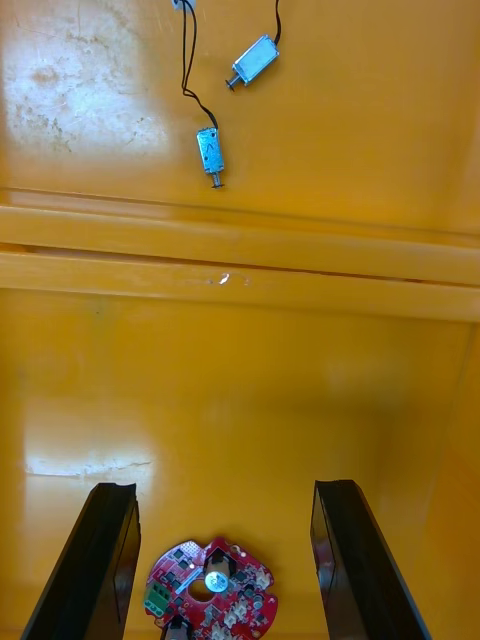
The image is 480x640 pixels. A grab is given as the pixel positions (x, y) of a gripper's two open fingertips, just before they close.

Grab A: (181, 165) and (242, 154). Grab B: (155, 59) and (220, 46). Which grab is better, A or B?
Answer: A

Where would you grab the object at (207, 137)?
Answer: [[181, 166], [242, 153]]

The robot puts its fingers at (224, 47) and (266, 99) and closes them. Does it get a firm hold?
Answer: Yes

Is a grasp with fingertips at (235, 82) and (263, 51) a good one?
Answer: No

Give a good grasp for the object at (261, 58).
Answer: [[228, 40], [272, 96]]

